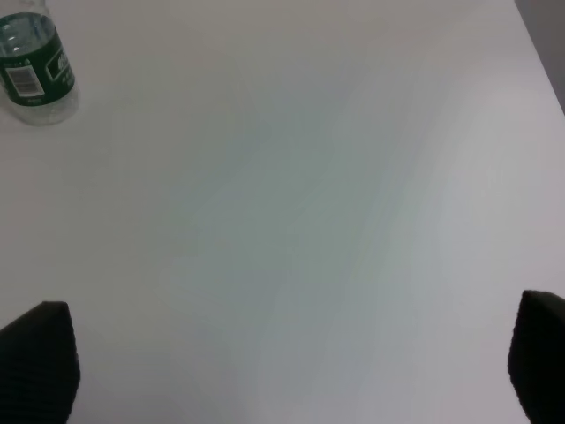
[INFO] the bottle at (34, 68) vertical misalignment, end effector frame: up by 21 mm
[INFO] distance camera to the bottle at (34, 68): 374 mm
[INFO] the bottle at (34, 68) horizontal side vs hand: left
